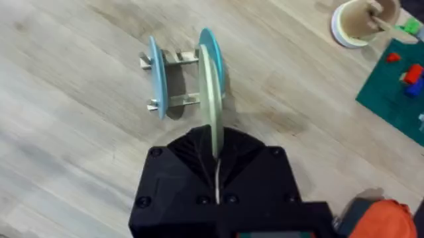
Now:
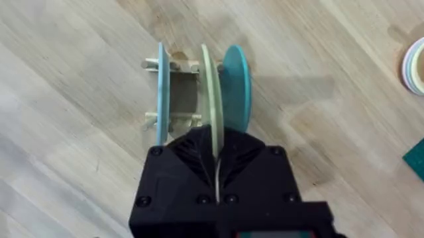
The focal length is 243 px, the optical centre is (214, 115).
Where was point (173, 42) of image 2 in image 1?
[159, 44]
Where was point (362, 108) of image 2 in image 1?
[313, 67]
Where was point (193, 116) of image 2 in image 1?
[184, 96]
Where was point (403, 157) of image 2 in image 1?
[356, 99]
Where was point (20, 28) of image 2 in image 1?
[38, 55]
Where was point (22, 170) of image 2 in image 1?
[51, 172]
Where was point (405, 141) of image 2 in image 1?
[353, 85]
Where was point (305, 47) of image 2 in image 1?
[258, 30]
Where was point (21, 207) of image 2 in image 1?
[53, 205]
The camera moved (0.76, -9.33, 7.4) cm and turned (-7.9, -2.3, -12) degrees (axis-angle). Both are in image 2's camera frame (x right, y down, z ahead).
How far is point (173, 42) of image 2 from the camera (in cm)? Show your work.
Match in image 1: (159, 44)
Lens distortion: small
With the camera's turn undone = (159, 44) rotated by (7.9, 2.3, 12) degrees = (187, -3)
Disparity in y = -3 - 42 = -45 px
Pixels from centre = -3 - 115 = -118 px
Depth = (focal length * move down - pixels from centre * move ahead) / disparity = (243 * (-9.33) - (-118) * 7.4) / (-45) = (-2267.19 - (-873.2)) / (-45) = -1393.99 / (-45) = 31.0 cm
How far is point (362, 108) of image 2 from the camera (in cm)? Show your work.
Match in image 1: (313, 67)
Lens distortion: small
With the camera's turn undone = (313, 67) rotated by (7.9, 2.3, 12) degrees = (340, 54)
Disparity in y = 54 - 108 = -54 px
Pixels from centre = 54 - 115 = -61 px
Depth = (focal length * move down - pixels from centre * move ahead) / disparity = (243 * (-9.33) - (-61) * 7.4) / (-54) = (-2267.19 - (-451.4)) / (-54) = -1815.79 / (-54) = 33.6 cm
